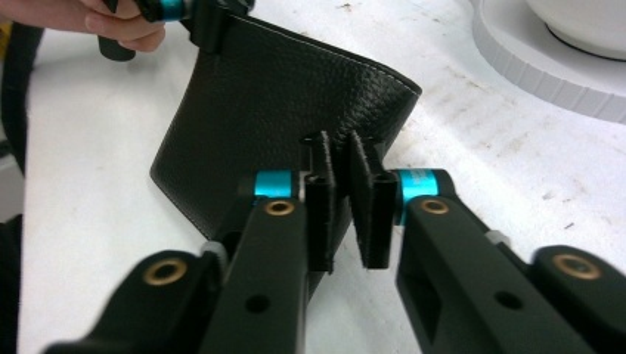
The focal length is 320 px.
Operator: Straight-line distance, the wallet seen at (272, 95) to the surface at (428, 186)? Reply in plain English.
Robot: Straight line: 0.066 meters.
Operator: What's the distance from my viewpoint to the surface at (583, 118)? Reply in plain English.
Robot: Its depth is about 0.162 meters.
Operator: distance the surface at (555, 56) and the surface at (107, 25)
Reply in plain English.
Robot: Just about 0.271 meters.
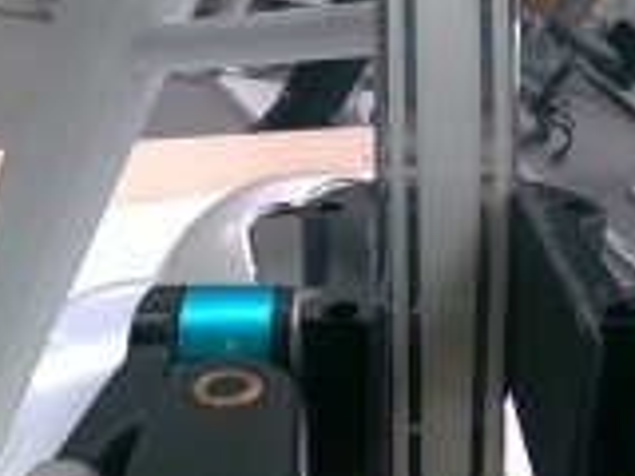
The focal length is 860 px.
Operator: Straight-line distance, the surface at (204, 259) to the slim white plastic stand seen at (101, 113)? Reply in plain English.
Robot: Straight line: 0.128 meters.
Operator: What's the distance from my viewpoint to the slim white plastic stand seen at (101, 113)? Reply in plain English.
Robot: Its depth is about 0.145 meters.
Operator: distance the surface at (204, 105) and the surface at (45, 144)
Reply in plain English.
Robot: Just about 1.995 meters.
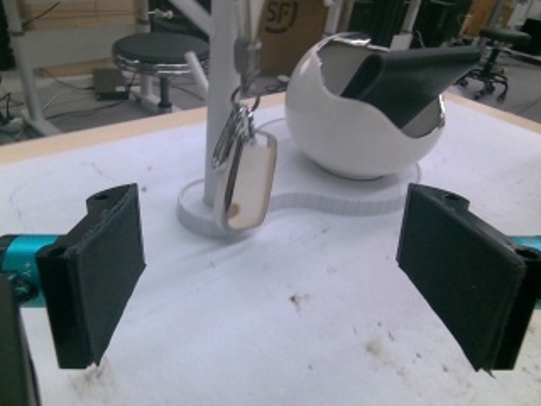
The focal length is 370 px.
Operator: Straight-line distance, the key tag seen at (252, 181) to the surface at (281, 26)? Reply in plain English.
Robot: Straight line: 2.402 meters.
Operator: What's the distance from my viewpoint to the post seen at (222, 93)? Reply in plain English.
Robot: Its depth is about 0.225 meters.
Operator: distance the post seen at (222, 93) and the surface at (183, 345)
Reply in plain English.
Robot: Just about 0.148 meters.
